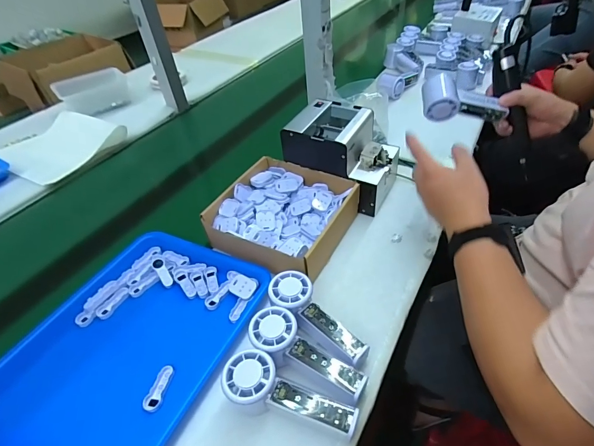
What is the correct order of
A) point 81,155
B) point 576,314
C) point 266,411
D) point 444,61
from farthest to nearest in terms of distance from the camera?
point 444,61, point 81,155, point 266,411, point 576,314

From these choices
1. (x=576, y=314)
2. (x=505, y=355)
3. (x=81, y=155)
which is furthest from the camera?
(x=81, y=155)

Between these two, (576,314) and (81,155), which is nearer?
(576,314)

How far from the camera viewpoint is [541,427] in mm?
285

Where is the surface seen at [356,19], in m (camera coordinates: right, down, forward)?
(0.422, -1.426, 2.436)

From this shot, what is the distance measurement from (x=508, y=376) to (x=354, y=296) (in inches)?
9.06

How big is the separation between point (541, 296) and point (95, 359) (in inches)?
23.49

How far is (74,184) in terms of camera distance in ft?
2.66

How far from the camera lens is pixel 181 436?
413 millimetres

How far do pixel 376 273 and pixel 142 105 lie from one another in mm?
821

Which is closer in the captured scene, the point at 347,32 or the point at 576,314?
the point at 576,314

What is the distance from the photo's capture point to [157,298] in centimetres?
54.9

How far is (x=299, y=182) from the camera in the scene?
643mm

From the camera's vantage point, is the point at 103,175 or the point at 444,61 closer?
the point at 103,175

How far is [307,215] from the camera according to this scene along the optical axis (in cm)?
61.0

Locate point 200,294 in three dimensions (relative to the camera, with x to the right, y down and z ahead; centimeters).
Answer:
(-14.0, 10.7, 53.9)

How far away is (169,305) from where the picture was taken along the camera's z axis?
0.54 metres

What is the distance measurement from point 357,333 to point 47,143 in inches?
32.60

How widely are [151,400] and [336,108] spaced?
0.55m

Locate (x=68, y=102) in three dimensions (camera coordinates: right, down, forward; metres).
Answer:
(-0.569, -0.304, 0.947)

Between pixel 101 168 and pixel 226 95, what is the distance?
431mm

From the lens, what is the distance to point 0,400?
0.46 meters

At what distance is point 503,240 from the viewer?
1.318 feet
